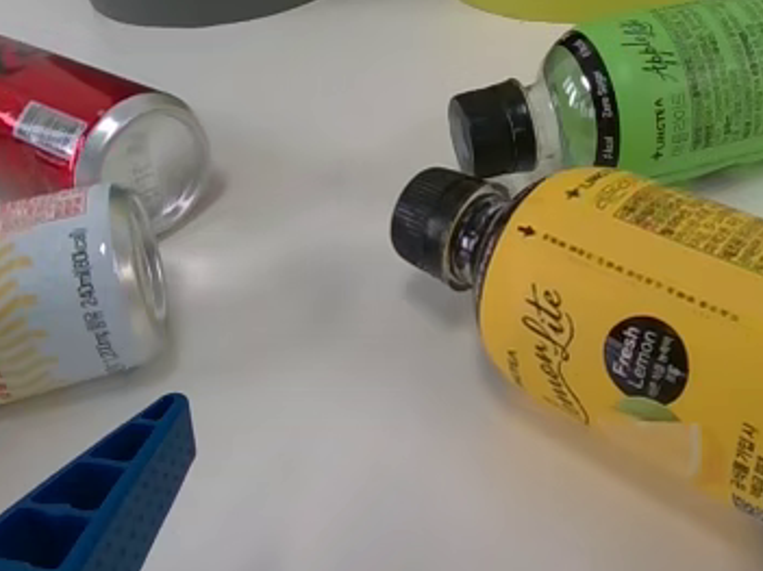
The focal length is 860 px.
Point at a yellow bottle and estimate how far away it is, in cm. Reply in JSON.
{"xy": [727, 350], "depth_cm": 17.4}
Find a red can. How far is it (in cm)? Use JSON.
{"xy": [42, 120], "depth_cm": 28.4}
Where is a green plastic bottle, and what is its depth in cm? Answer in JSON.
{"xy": [705, 85], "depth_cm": 27.9}
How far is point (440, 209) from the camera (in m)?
0.236
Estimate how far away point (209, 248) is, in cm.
29.6
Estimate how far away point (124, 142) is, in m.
0.279
